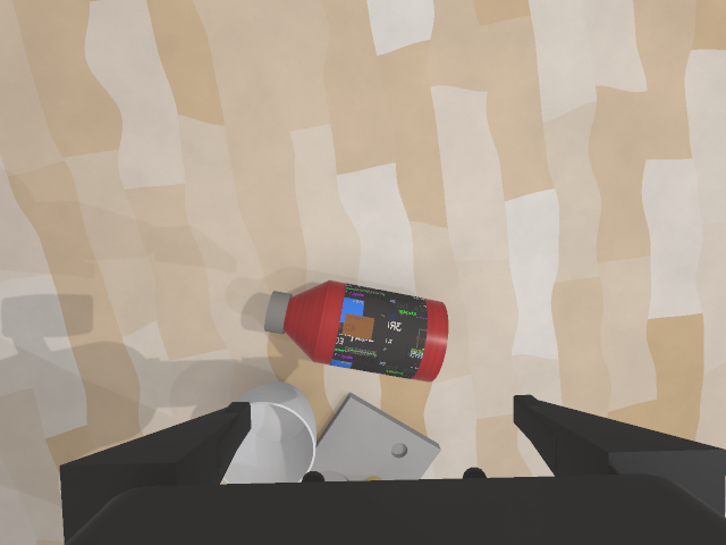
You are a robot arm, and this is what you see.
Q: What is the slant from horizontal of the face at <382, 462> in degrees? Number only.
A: 0
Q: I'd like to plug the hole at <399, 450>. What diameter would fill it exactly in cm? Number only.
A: 1.4
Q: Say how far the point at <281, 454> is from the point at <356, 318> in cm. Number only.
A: 14.2
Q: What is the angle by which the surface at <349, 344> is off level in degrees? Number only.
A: 7
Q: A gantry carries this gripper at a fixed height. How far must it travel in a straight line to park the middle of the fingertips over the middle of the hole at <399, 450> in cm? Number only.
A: 13.2
